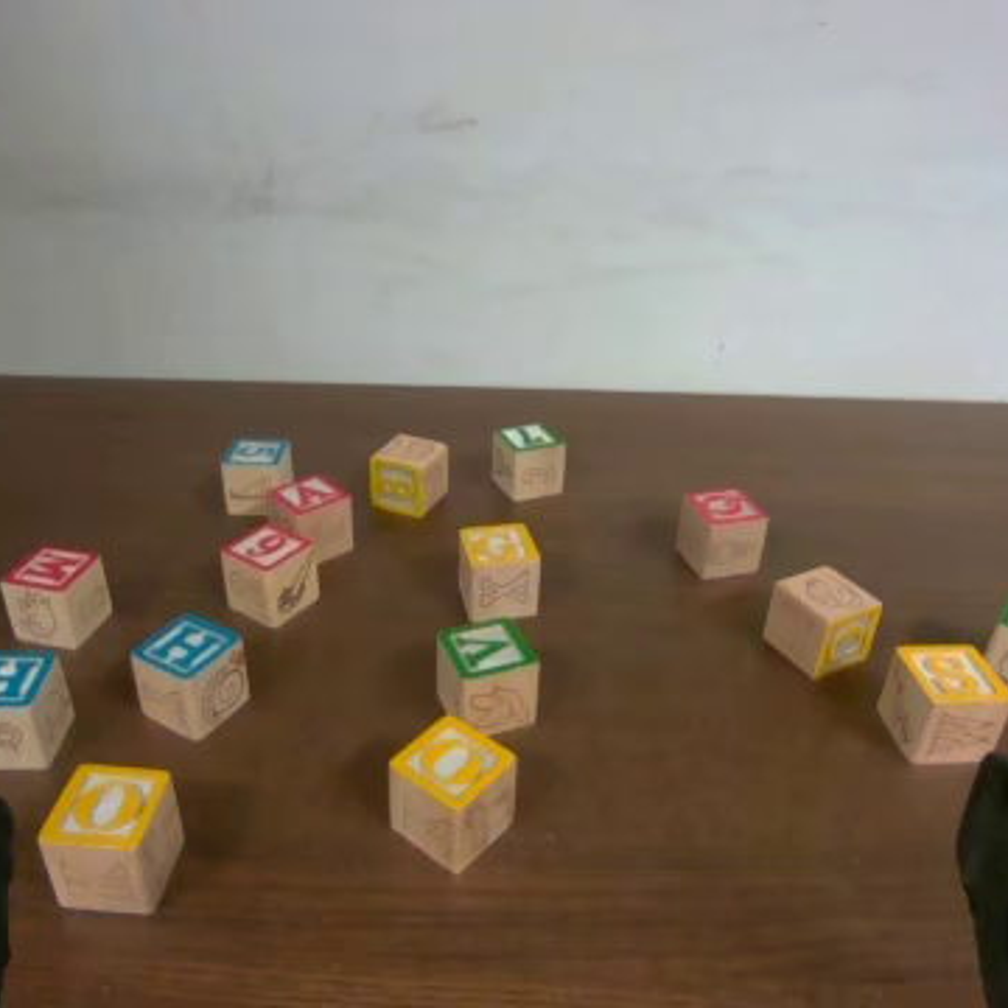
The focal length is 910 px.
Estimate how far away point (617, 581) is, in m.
0.437
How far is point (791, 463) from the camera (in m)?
0.544
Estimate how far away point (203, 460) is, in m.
0.543
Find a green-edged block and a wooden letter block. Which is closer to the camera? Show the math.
Green-edged block: pixel (491, 648), depth ≈ 34.3 cm
Wooden letter block: pixel (12, 712), depth ≈ 31.0 cm
Comparison: 31.0 < 34.3
Answer: wooden letter block
